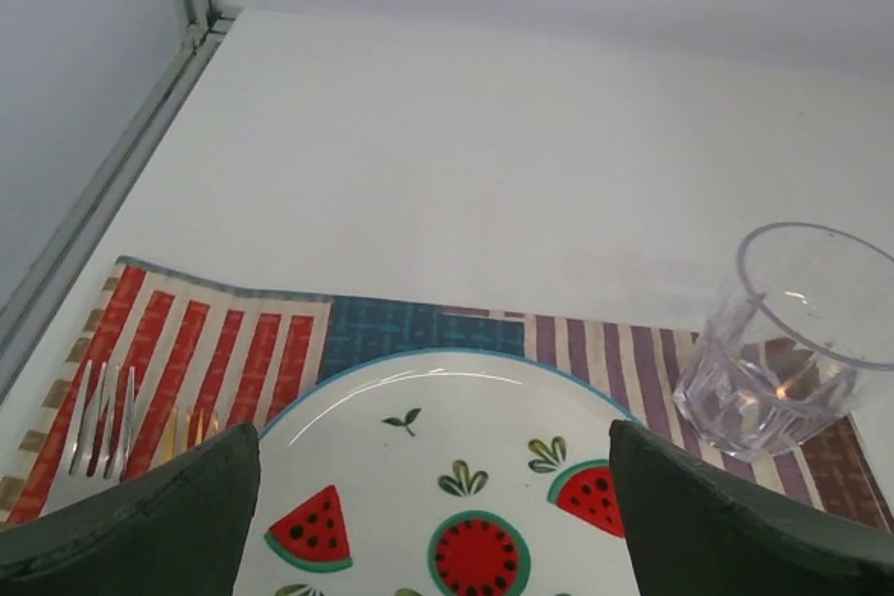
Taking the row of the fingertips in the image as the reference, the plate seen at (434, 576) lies below it.
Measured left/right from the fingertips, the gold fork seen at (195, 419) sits 11.2 centimeters left.
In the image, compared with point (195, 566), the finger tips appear higher.
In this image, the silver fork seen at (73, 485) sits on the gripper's left.
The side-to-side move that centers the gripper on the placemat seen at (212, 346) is 11.4 centimeters left.
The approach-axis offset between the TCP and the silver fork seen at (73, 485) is 3.8 centimeters.
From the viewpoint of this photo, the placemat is 30.2 centimeters away.
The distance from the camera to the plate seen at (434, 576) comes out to 23.6 centimeters.
